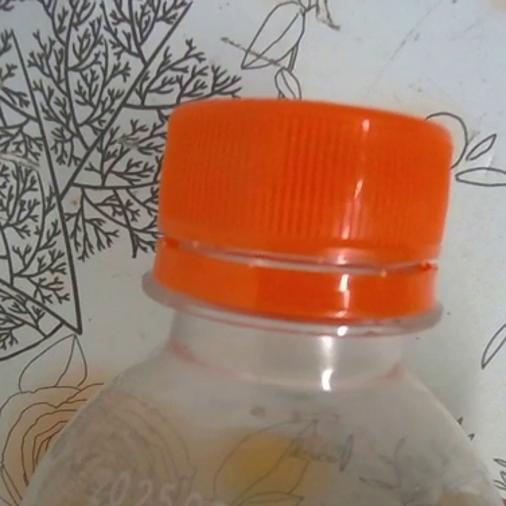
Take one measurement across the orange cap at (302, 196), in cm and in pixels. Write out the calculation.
True span ≈ 2.7 cm
Endpoints: (290, 316), (313, 102)
Span in pixels = √((313 - 290)² + (316 - 102)²) = 215 px
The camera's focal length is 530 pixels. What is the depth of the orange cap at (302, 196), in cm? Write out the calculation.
Distance from the camera = focal length · true span / span in pixels = 530 · 2.7 / 215 = 6.7 cm
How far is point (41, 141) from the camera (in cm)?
8.7
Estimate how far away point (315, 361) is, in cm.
7.4
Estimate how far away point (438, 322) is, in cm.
8.9
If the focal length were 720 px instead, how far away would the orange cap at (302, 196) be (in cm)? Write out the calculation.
Distance from the camera = focal length · true span / span in pixels = 720 · 2.7 / 215 = 9.0 cm
